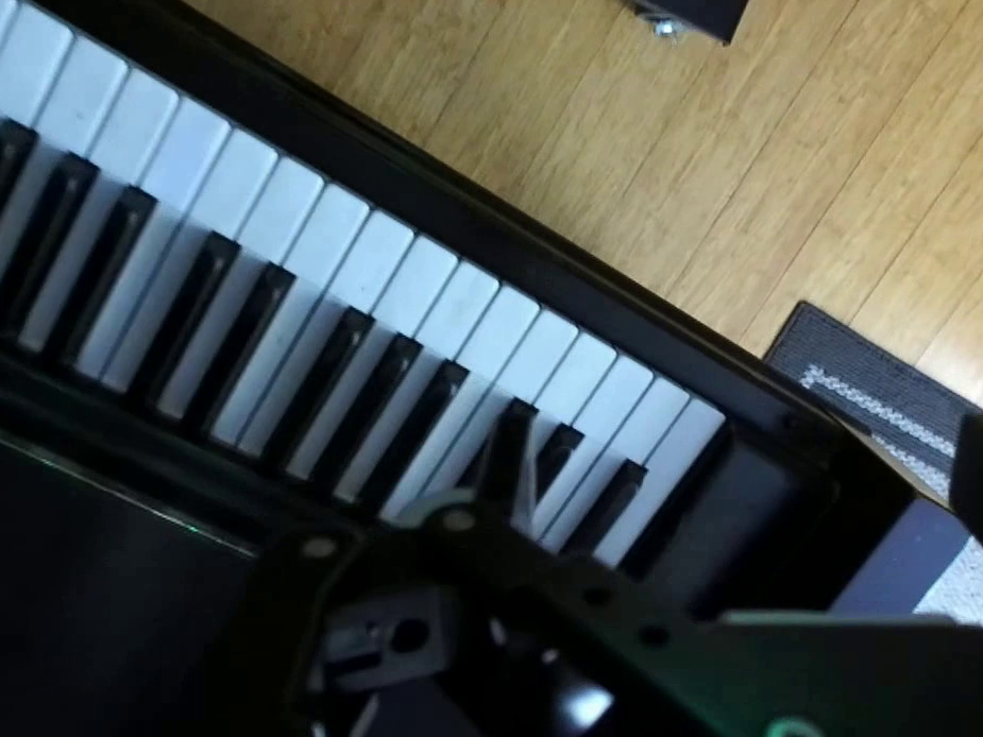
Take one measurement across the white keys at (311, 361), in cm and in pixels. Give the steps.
Actual span ~ 14.3 cm
Opposite edges: (256, 455), (396, 220)
Apparent span = sqrt((396 - 256)**2 + (455 - 220)**2) = 274 px
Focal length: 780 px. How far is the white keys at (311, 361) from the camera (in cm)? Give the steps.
Distance from the camera = focal length * actual span / apparent span = 780 * 14.3 / 274 = 40.7 cm
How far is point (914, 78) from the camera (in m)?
1.15
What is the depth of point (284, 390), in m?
0.39
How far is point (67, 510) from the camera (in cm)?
33.9
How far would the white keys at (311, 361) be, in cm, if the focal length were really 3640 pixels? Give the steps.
Distance from the camera = focal length * actual span / apparent span = 3640 * 14.3 / 274 = 190.0 cm
